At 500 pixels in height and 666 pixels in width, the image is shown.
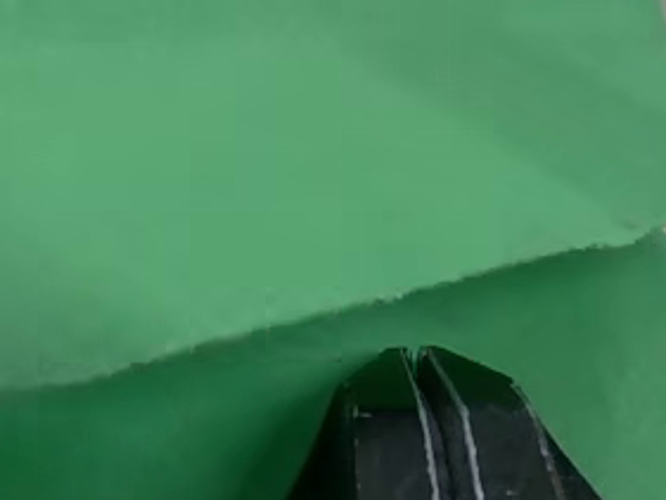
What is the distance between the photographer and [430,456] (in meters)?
0.069

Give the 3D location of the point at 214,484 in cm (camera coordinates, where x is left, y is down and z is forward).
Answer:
(1.1, 2.2, 8.5)

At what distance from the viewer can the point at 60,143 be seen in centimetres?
8.9

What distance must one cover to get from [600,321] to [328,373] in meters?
0.039

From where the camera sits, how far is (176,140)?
95 millimetres

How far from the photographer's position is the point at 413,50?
0.122 metres

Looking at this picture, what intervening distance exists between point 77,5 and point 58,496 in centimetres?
5.3

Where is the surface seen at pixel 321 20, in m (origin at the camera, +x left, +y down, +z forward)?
(0.001, -0.028, 0.119)

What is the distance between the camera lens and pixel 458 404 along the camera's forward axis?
0.240ft

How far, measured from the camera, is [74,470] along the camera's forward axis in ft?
0.270

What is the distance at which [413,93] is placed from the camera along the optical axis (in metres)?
0.116

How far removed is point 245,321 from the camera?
8.6cm

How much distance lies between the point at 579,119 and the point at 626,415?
42 mm

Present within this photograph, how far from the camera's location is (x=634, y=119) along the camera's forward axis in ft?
0.439

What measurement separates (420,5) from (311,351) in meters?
0.062

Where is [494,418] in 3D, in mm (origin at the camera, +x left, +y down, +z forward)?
(-12, 13, 71)
